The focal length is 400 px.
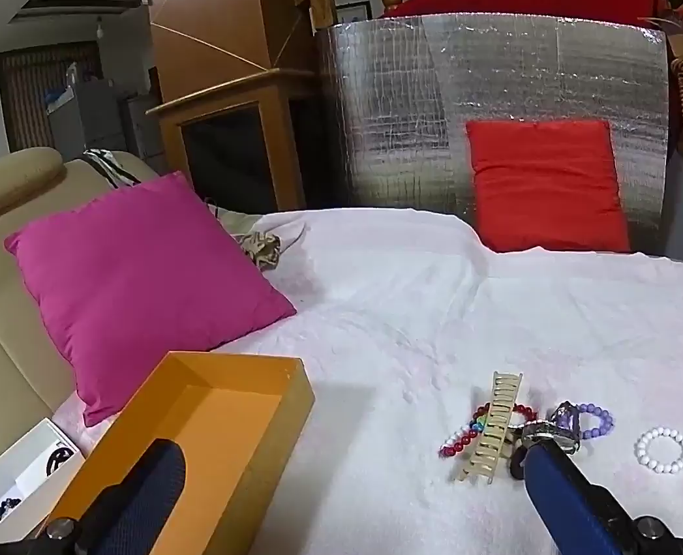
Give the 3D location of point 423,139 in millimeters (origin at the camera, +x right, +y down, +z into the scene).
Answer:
(234, -407, 1111)

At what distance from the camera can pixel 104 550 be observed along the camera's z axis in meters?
0.057

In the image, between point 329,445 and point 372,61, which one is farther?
point 372,61

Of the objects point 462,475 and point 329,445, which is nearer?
point 462,475

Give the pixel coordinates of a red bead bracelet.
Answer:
(460, 438)

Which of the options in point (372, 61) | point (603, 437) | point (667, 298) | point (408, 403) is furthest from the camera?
point (372, 61)

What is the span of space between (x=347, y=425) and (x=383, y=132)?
3.088 ft

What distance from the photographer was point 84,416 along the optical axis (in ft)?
1.567

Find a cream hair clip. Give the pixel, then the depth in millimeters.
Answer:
(496,435), 328 millimeters

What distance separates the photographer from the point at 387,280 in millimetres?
724

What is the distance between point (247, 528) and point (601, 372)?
428 mm

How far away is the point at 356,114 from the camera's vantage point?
1124 millimetres

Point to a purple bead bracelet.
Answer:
(597,422)

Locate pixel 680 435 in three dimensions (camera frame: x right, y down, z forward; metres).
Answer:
(0.362, 0.153, 0.287)

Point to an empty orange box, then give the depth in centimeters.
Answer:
(196,494), 34.7 centimeters

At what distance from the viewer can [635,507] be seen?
0.780ft

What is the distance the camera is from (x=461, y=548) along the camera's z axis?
0.258m

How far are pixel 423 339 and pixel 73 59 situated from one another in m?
5.345

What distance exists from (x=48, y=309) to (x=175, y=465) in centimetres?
54.5

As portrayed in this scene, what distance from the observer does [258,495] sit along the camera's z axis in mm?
314

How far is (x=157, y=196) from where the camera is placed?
25.90 inches

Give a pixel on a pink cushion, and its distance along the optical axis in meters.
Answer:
(137,285), 0.537 meters
